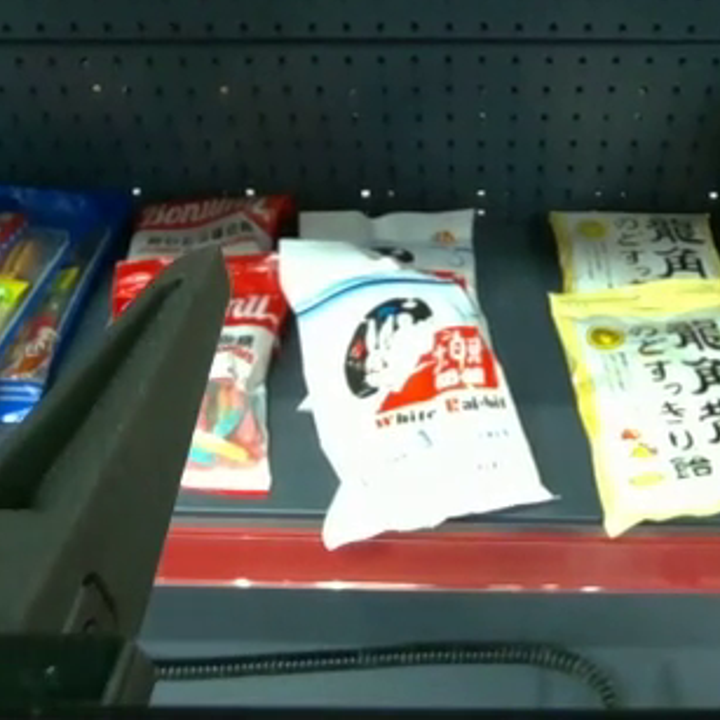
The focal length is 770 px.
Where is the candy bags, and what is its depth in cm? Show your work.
Pixel: (416, 383)
Opposite edges: (309, 394), (494, 353)
Span in pixels = sqrt((494 - 309)^2 + (394 - 353)^2) = 189 px
Real span: about 11.5 cm
Depth = focal length * real span / span in pixels = 770 * 11.5 / 189 = 46.9 cm
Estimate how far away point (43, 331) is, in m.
0.52
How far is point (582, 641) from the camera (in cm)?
74.8
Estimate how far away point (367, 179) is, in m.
0.60
